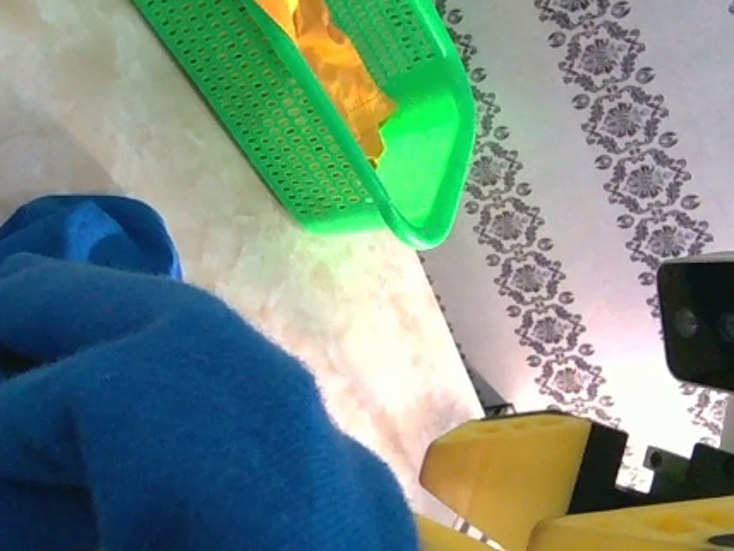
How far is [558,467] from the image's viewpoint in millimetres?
242

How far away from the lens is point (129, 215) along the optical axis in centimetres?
35.7

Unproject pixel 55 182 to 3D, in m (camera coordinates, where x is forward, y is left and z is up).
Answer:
(0.341, 0.164, 0.049)

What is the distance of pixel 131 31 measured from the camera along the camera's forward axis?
417mm

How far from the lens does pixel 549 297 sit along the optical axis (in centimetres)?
71.0

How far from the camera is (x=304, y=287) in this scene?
1.651 feet

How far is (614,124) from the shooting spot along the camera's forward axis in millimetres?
628

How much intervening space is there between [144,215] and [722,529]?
30.4 cm

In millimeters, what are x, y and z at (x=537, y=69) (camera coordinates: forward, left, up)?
(638, -156, 190)

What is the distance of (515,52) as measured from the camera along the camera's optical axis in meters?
0.64

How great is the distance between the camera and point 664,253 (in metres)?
0.65

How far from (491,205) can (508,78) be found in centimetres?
12.5

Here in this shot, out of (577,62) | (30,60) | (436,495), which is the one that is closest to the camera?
(436,495)

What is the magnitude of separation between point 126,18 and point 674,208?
492 mm

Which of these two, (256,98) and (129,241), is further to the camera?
(256,98)

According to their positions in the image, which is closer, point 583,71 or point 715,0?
point 715,0

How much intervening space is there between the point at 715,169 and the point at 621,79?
0.363ft

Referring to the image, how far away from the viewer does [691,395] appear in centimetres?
68.6

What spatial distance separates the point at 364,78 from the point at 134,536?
57.0cm

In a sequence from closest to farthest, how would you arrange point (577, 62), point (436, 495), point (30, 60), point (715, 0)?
point (436, 495) < point (30, 60) < point (715, 0) < point (577, 62)

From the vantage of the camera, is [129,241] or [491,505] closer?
[491,505]

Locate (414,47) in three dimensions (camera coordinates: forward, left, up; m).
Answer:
(0.614, -0.042, 0.206)

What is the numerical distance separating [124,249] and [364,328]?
25.0cm
